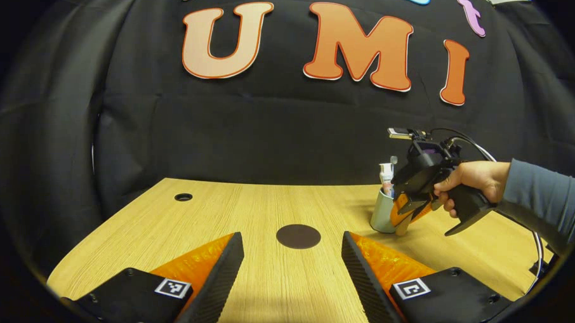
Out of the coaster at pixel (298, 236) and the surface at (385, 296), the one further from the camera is the coaster at pixel (298, 236).
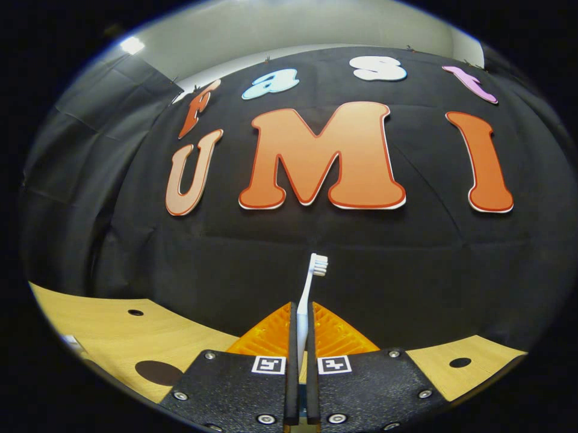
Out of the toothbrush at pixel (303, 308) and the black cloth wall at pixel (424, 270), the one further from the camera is the black cloth wall.
